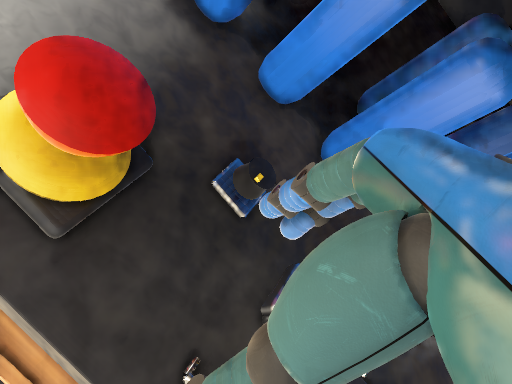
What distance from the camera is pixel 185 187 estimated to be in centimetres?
45.3

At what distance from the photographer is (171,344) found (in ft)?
1.242

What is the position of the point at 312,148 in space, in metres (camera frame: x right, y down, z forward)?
(0.088, -0.068, 0.622)

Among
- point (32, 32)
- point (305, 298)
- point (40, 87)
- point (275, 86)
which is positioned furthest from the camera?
point (275, 86)

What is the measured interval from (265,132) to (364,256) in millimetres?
496

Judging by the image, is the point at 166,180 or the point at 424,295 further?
the point at 166,180

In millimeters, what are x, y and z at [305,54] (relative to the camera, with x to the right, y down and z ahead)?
(64, -178, 515)

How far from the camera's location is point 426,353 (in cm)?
60.7

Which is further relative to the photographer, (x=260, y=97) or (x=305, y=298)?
(x=260, y=97)

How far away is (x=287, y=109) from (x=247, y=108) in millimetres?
83

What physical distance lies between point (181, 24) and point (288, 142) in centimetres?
22.2

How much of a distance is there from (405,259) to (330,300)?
18mm

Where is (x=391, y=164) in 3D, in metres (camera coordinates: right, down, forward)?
(0.036, -0.007, 0.106)

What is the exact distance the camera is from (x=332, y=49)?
0.495 metres

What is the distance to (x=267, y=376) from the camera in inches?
3.80

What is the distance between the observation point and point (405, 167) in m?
0.100

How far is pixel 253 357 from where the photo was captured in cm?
10.1

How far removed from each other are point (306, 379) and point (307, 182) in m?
0.089

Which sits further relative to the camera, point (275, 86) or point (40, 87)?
point (275, 86)

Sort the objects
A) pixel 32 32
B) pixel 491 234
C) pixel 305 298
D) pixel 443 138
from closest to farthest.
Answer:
1. pixel 491 234
2. pixel 305 298
3. pixel 443 138
4. pixel 32 32

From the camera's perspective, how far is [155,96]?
47.4cm

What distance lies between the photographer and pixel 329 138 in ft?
1.955

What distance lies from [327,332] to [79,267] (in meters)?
0.321
